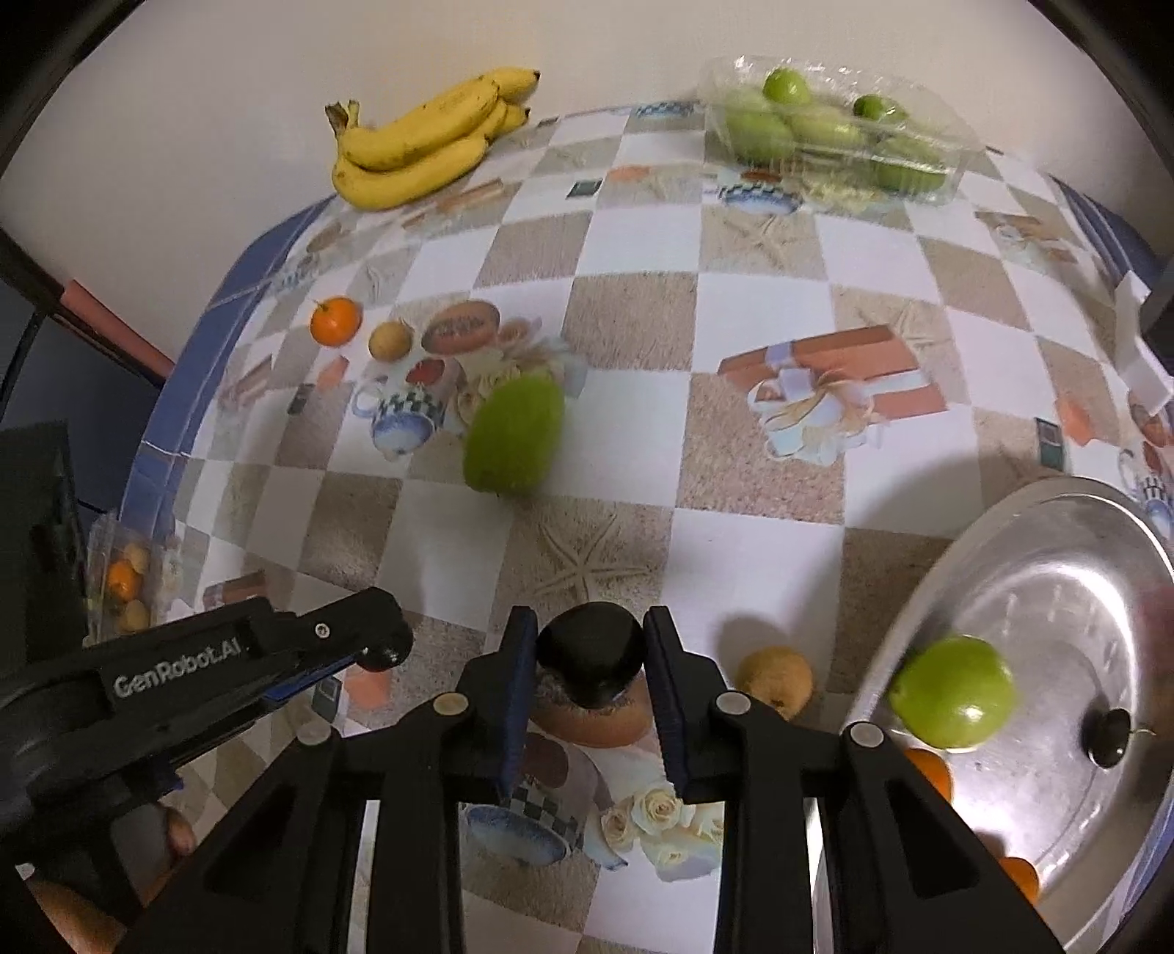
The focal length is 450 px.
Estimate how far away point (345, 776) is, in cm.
6.2
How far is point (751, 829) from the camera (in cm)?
4.9
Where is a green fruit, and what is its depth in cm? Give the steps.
Position in the image: (511, 442)
Opposite edges: (473, 422), (556, 445)
Size in the image = sqrt((556 - 473)^2 + (445 - 422)^2) = 86 px
True size ≈ 3.4 cm
Distance from the camera = focal length * true size / size in the image = 450 * 3.4 / 86 = 17.8 cm
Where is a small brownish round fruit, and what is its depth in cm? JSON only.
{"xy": [776, 674], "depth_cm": 12.3}
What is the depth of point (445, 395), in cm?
22.2
